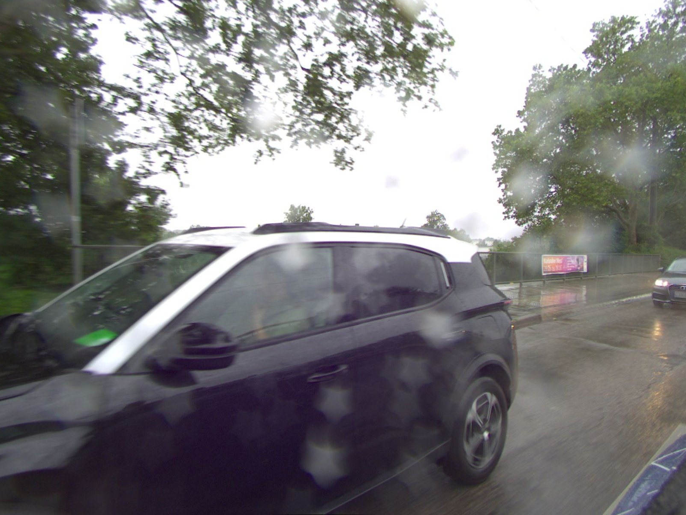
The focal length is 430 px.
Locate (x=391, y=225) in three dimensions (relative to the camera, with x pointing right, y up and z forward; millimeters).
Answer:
(310, 196, 2759)

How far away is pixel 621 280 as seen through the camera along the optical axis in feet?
79.9

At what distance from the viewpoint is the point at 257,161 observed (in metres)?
12.8

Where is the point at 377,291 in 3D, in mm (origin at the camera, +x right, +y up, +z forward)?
(273, -267, 3520)

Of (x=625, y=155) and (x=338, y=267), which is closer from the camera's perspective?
(x=338, y=267)

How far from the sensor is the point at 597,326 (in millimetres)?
8400

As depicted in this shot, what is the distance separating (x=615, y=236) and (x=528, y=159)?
10.1 meters

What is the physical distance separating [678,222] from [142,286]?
2063 inches

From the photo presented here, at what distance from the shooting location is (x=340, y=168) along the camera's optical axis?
1048cm

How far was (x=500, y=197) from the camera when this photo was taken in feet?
109

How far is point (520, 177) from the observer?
28.7m

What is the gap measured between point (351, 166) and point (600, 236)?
28.9 meters

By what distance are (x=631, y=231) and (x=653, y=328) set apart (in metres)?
28.7

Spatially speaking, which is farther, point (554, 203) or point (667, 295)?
point (554, 203)

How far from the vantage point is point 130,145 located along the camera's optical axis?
8.78 m

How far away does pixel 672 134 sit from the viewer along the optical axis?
26202mm

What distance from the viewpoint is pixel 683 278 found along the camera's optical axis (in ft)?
38.1

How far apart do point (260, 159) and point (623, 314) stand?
9.84m

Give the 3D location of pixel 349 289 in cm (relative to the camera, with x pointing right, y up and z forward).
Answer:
(5, -27, 386)

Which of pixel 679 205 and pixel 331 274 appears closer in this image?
pixel 331 274

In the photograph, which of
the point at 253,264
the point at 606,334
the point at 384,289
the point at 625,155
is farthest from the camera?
the point at 625,155

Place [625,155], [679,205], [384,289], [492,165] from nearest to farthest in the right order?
1. [384,289]
2. [625,155]
3. [492,165]
4. [679,205]

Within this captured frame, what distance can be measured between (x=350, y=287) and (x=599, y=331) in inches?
239
